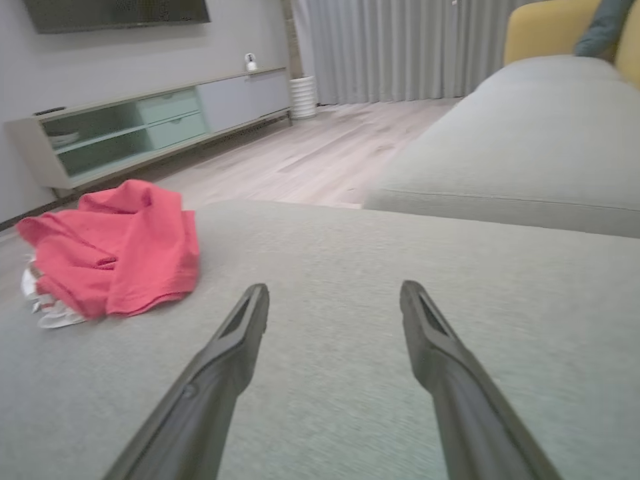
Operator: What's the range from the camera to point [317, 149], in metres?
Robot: approx. 2.27 metres
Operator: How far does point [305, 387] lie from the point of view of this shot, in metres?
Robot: approx. 0.19 metres
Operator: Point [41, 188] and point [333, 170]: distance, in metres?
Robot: approx. 1.68 metres
